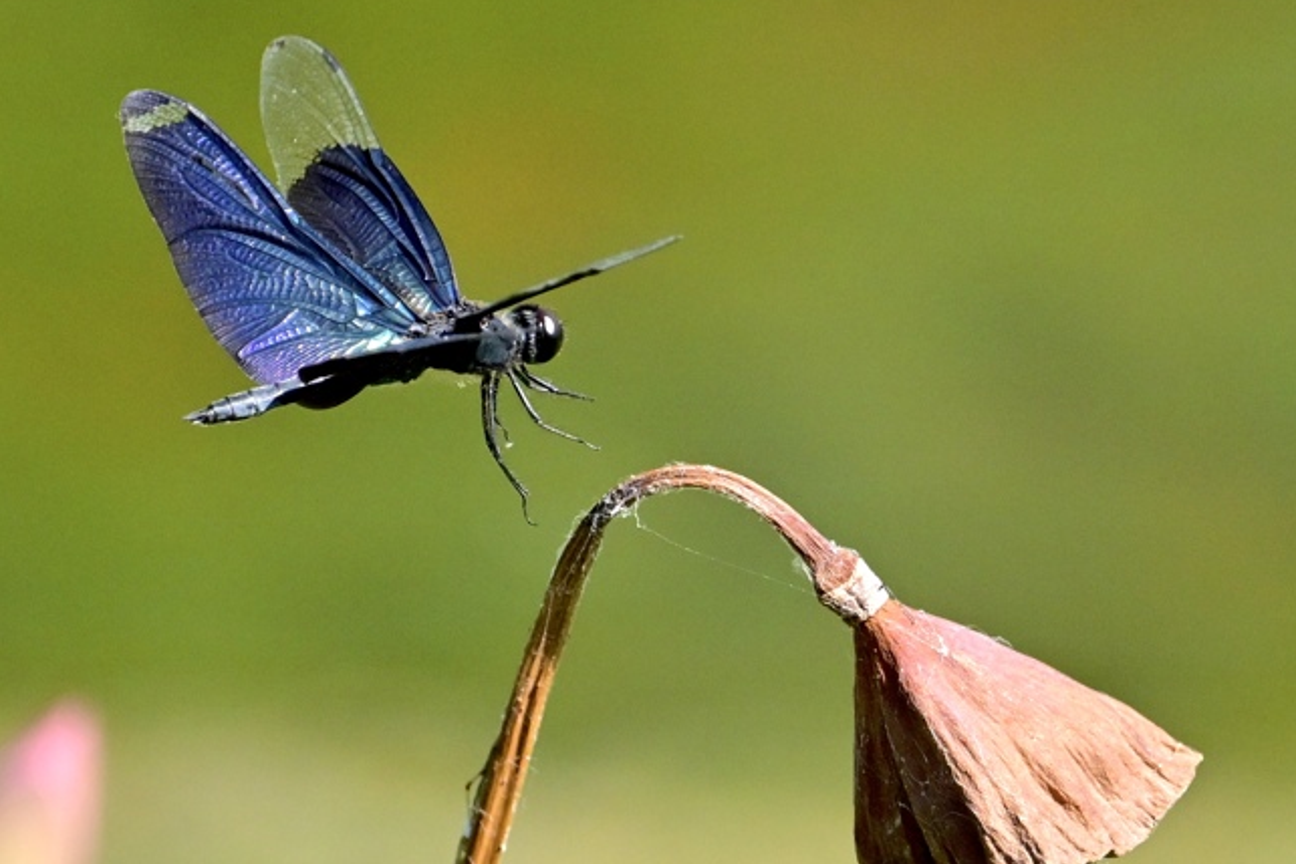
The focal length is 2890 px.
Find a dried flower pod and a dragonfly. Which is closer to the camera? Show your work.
Dried flower pod: pixel (986, 778), depth ≈ 24.3 cm
Dragonfly: pixel (329, 256), depth ≈ 28.3 cm
Compare the depths: 24.3 < 28.3
Closer: dried flower pod
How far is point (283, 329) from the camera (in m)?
0.28
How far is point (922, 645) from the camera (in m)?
0.25
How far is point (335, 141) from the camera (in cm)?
29.0
